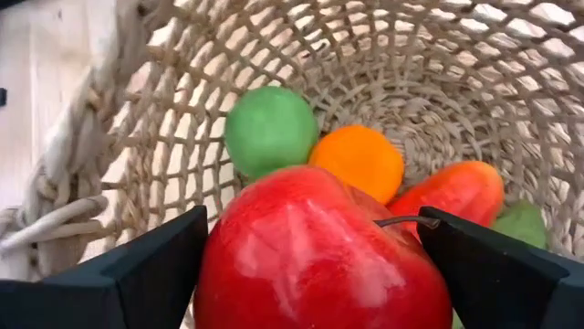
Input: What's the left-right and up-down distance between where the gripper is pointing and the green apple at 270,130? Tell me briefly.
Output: You'd go 2.6 centimetres left and 0.1 centimetres up.
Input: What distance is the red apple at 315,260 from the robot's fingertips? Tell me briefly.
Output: roughly 3.8 centimetres
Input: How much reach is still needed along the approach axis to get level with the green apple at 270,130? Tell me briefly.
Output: Estimated 12.9 centimetres.
